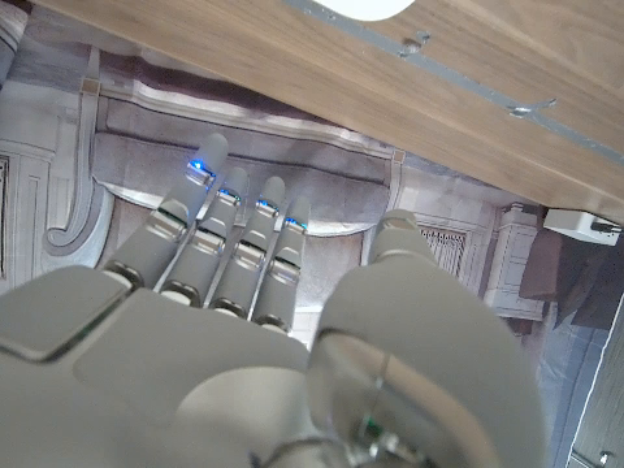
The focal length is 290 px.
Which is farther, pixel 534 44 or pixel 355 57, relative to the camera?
pixel 355 57

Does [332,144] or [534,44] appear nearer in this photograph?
[534,44]

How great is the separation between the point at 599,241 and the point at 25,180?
1.24 metres

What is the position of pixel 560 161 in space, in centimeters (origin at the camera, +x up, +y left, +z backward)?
(10.2, -37.9, -51.0)

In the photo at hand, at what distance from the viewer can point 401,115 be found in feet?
1.59

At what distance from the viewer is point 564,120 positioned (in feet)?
1.26

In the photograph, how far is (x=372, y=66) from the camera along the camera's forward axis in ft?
1.21

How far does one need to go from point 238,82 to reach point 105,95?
0.23 meters

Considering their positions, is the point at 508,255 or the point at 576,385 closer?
the point at 508,255

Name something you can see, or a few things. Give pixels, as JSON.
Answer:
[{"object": "plate", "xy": [367, 9]}]

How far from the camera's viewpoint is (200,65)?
49.1 centimetres

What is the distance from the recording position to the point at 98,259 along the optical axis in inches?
19.09

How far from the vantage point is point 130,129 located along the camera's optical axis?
1.605 feet

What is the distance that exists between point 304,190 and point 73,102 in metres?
0.43

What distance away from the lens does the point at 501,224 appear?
2.593ft

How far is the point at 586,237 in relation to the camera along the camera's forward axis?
0.80 m

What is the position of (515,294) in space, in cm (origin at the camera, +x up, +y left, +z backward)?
(-14.6, -51.6, -82.3)

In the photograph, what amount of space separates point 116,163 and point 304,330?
0.48 m
